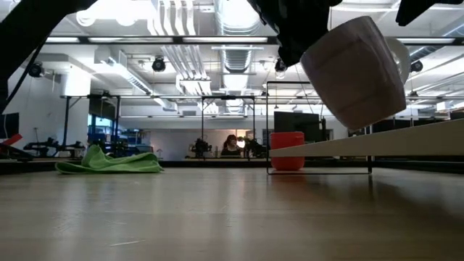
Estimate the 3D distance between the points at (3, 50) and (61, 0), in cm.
11.6
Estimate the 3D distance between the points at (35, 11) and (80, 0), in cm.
6.8
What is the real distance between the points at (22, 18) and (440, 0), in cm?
68.5
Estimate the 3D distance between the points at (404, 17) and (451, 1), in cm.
12.0
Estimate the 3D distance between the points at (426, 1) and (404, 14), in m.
0.037
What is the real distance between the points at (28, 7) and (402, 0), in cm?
57.4
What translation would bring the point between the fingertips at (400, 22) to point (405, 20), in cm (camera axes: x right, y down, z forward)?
0.8, -0.3, -0.1
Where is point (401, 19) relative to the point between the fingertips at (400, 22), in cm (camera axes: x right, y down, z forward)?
-0.5, -0.2, -0.9
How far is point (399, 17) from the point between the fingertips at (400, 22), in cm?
1.1
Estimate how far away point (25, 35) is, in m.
0.370
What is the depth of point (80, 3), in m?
0.398
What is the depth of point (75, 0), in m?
0.389
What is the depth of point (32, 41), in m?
0.386
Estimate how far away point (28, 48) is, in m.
0.388
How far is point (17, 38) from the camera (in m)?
0.366
